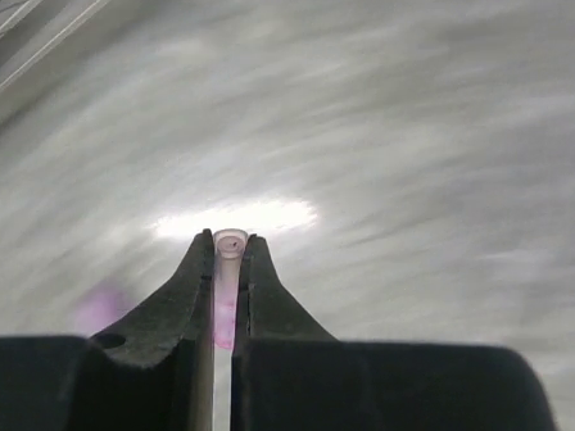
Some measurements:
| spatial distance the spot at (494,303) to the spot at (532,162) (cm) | 7.5 |
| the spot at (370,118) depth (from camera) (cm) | 25.2 |
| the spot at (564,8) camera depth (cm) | 21.9 |
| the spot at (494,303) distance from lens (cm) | 26.8 |
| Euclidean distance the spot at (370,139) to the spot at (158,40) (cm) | 12.5 |
